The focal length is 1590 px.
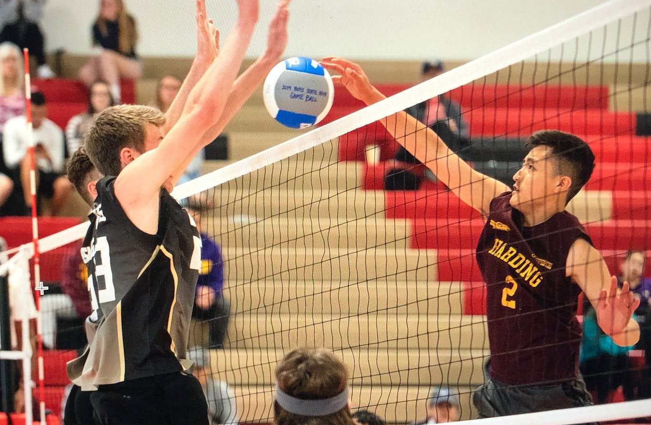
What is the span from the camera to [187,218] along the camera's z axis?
6.13 m

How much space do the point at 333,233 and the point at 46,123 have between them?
150 inches

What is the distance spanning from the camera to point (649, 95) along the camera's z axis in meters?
18.1

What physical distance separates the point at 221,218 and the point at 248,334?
1081mm

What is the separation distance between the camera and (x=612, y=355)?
1129 cm

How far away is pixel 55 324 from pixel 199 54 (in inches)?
213

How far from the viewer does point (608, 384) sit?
11129 mm

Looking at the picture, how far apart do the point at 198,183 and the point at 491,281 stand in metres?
2.49

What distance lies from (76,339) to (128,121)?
266 inches

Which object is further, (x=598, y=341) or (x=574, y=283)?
(x=598, y=341)

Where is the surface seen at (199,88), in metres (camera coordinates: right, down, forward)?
(-0.53, -0.52, 6.77)

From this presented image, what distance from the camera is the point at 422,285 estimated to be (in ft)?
45.7

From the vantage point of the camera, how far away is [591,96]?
1804 cm

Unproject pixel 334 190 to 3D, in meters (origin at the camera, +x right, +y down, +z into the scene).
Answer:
(0.09, -0.22, 16.23)

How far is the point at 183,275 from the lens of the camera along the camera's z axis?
617 cm

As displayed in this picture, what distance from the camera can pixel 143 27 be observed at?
1844 cm

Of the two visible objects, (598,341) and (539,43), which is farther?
(598,341)

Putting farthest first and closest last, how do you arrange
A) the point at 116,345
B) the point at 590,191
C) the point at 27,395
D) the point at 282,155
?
the point at 590,191
the point at 27,395
the point at 282,155
the point at 116,345

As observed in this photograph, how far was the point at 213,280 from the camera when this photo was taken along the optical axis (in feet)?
41.5

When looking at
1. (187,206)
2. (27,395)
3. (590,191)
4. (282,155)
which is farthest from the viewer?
(590,191)

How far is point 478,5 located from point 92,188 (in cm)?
1075

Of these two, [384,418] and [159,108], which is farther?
[159,108]

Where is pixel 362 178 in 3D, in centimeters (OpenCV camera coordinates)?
(37, -33, 1584)
